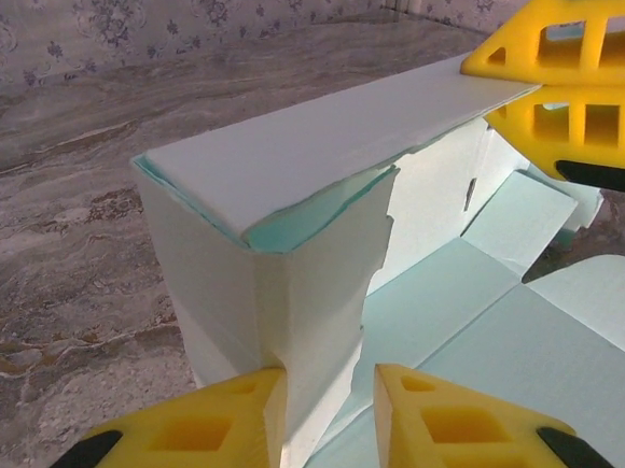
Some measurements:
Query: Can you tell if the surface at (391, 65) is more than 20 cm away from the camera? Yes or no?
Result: yes
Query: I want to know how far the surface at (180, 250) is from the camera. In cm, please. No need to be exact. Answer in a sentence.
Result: I'd say 9 cm.
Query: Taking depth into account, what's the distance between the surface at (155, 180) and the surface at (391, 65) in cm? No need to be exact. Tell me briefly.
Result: Roughly 39 cm in a straight line.
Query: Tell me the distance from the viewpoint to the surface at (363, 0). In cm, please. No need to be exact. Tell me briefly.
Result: Looks like 61 cm.
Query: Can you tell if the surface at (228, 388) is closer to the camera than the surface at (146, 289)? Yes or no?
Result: yes
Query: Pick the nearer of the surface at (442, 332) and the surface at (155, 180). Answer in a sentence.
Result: The surface at (155, 180) is the nearer one.
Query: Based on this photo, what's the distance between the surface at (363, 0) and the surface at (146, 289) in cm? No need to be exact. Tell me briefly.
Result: Looks like 57 cm.
